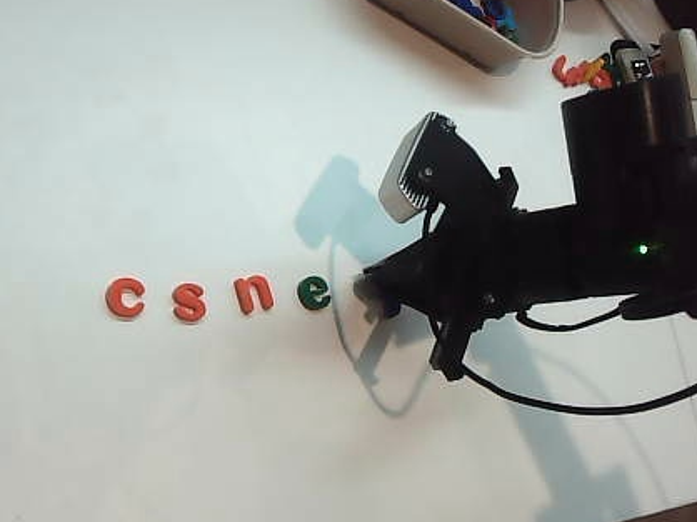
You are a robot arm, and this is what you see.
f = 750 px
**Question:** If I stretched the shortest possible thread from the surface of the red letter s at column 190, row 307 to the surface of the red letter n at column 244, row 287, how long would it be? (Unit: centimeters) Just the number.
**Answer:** 2.3

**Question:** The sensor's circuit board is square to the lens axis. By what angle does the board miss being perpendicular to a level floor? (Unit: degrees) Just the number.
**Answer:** 54

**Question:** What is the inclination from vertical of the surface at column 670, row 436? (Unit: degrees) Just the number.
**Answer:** 90

